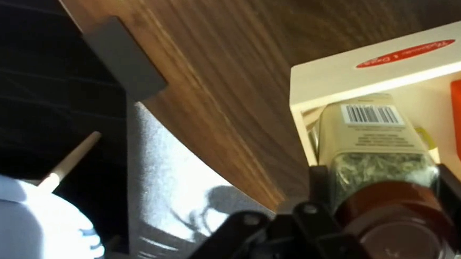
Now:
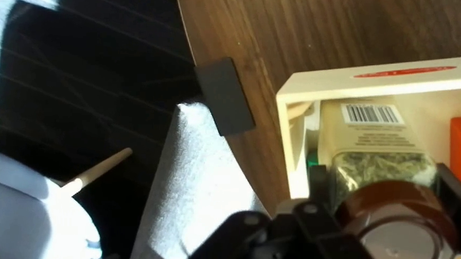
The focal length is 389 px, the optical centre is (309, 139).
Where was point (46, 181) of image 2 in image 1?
[20, 184]
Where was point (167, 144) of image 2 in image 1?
[129, 119]
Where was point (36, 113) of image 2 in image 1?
out of view
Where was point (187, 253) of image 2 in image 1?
[181, 222]
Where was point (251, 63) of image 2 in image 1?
[141, 17]
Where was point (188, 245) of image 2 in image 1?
[179, 212]
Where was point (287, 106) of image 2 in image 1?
moved
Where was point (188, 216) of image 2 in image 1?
[171, 184]
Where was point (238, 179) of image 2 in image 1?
hidden
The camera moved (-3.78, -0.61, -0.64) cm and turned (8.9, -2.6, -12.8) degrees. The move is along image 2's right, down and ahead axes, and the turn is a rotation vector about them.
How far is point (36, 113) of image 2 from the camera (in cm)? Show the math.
Same point in image 1: out of view, so can't triangulate
Estimated depth ≈ 144.1 cm
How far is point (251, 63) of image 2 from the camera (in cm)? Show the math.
Same point in image 1: (141, 17)
Lens distortion: small
Corrected for the turn = (141, 17) rotated by (-8.9, 2.6, 12.8) degrees = (191, 52)
Parallax in x = 191 − 251 = -60 px
Pixels from centre = 191 − 309 = -118 px
Depth = (focal length × move right − pixels from centre × move ahead) ÷ parallax = (389 × (-3.78) − (-118) × (-0.64)) ÷ (-60) = (-1470.42 − 75.52) ÷ (-60) = -1545.94 ÷ (-60) = 25.8 cm
